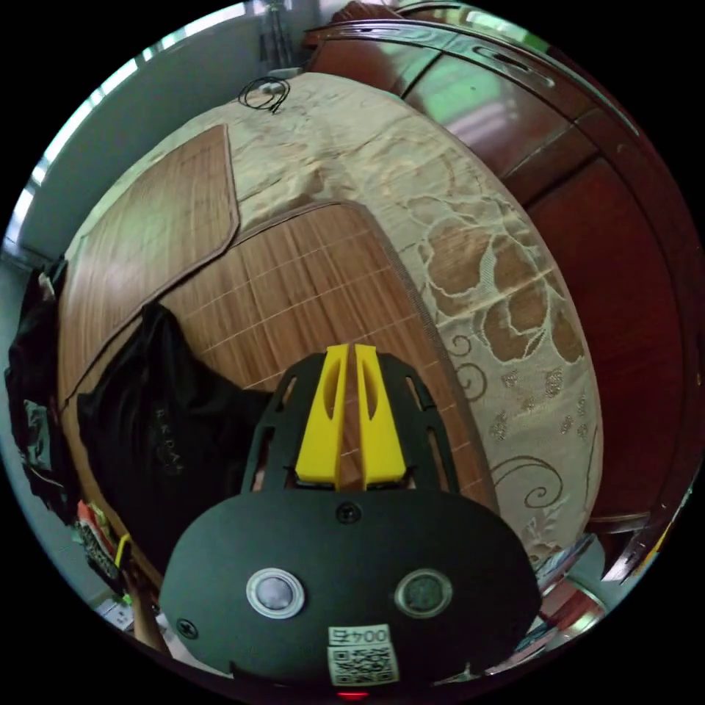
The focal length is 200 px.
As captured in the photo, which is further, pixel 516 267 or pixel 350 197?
pixel 350 197

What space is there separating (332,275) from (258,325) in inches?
5.79

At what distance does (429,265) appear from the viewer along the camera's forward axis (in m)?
0.31

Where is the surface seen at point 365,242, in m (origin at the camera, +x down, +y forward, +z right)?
(-0.202, 0.327, 0.017)

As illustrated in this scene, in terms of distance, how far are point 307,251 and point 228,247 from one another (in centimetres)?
16.5

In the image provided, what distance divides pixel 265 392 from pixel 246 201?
407 millimetres

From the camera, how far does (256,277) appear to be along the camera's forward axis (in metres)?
0.32

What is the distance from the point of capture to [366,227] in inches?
12.97

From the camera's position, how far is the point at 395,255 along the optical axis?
1.066ft

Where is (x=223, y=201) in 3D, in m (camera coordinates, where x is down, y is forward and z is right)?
(-0.357, 0.329, -0.303)

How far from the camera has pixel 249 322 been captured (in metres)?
0.31

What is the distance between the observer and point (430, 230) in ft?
0.98

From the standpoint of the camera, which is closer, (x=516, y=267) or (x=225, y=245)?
(x=516, y=267)

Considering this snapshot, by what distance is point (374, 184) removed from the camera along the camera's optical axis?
1.049ft

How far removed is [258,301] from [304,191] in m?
0.25

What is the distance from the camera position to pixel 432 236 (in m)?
0.30

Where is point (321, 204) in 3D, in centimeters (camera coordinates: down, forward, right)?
(-29.8, 33.2, -6.7)

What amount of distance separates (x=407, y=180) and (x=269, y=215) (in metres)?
0.28

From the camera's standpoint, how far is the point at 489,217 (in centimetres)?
26.1

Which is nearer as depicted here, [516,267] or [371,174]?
[516,267]

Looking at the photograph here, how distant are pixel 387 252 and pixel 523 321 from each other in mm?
256
